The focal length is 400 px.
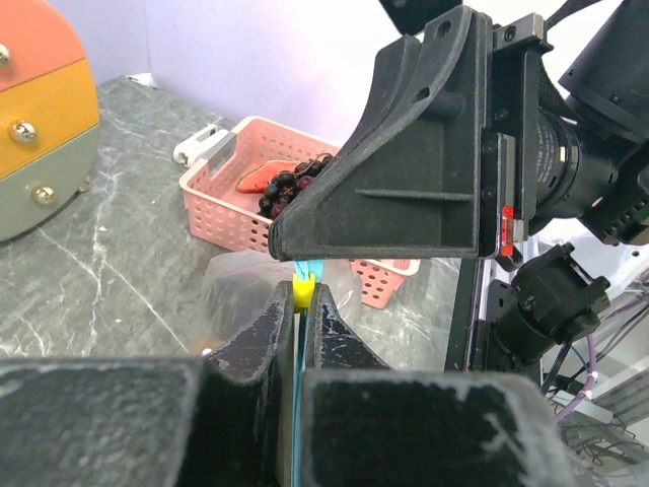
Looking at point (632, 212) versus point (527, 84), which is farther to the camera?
point (632, 212)

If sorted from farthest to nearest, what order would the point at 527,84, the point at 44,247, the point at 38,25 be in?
the point at 44,247
the point at 38,25
the point at 527,84

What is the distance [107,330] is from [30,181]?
18.1 cm

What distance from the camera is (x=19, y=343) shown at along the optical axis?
1.229 ft

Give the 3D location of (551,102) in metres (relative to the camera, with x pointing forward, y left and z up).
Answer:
(0.191, -0.111, 0.070)

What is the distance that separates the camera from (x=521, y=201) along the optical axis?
0.520ft

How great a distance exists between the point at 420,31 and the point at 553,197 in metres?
0.110

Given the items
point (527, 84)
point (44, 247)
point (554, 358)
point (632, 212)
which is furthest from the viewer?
point (554, 358)

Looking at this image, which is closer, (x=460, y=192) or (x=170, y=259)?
(x=460, y=192)

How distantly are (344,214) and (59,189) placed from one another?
450 mm

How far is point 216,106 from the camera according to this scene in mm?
792

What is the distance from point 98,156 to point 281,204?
1.004ft

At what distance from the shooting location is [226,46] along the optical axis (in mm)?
705

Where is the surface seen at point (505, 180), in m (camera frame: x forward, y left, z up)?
(0.155, -0.071, 0.026)

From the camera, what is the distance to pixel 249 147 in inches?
24.06

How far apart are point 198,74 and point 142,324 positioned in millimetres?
542

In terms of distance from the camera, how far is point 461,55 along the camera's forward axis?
6.40 inches

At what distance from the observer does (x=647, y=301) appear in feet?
2.217

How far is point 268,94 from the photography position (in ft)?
2.410

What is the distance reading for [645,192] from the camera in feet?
0.729

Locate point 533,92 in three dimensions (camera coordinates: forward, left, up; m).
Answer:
(0.161, -0.086, 0.063)

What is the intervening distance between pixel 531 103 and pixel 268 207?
0.377 metres

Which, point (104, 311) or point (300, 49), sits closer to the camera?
point (104, 311)
